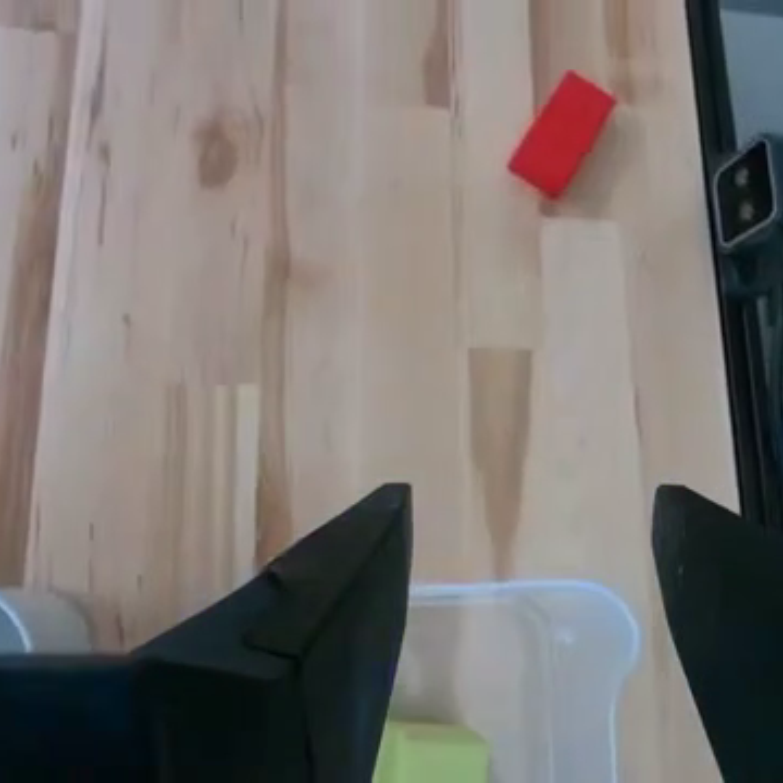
(1) Shift the hand to face the yellow-green block @ x=429, y=751: how much over and up or down? No need to be exact.
Solution: 1 inch to the left, then 7 inches down
(2) Shift the hand to face the red block @ x=560, y=138: how much over and up or down? No need to be exact.
Solution: 1 inch to the right, then 2 inches up
(3) Tell me whether the jaws would still fall short of the red block @ x=560, y=138 once pushed 6 inches along their axis. Reply YES or NO.
Solution: YES
(4) how far ahead along the gripper direction is the yellow-green block @ x=429, y=751
No need to be exact.
Solution: 5 inches
